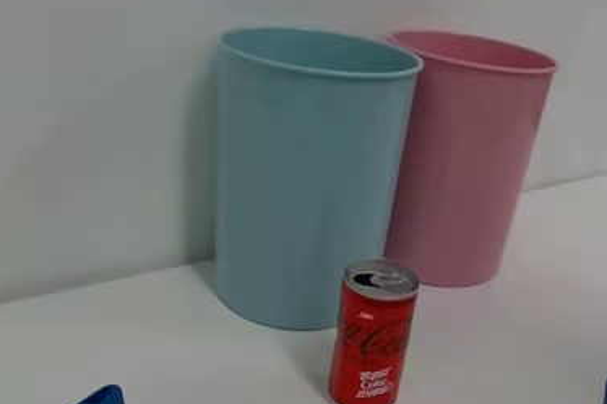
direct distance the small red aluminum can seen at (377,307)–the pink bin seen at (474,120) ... 22 cm
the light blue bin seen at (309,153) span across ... 14 cm
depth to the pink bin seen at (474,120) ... 56 cm
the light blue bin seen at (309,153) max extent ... 27 cm
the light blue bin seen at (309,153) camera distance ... 47 cm
